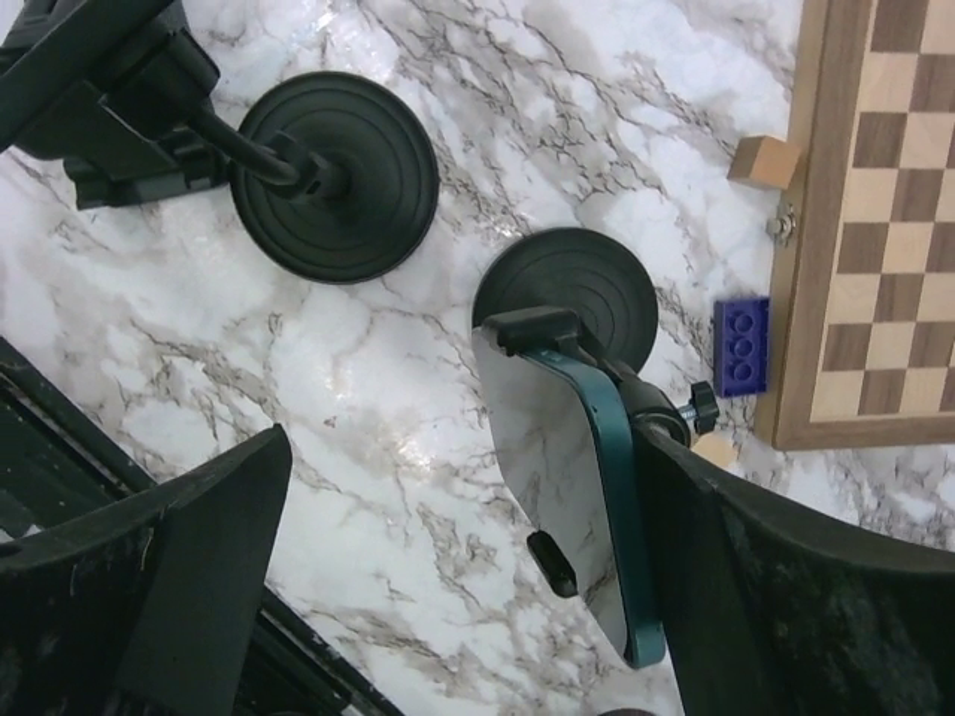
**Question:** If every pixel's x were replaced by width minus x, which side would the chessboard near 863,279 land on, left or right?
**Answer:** left

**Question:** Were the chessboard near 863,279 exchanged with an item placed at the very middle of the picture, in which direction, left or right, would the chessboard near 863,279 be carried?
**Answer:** left

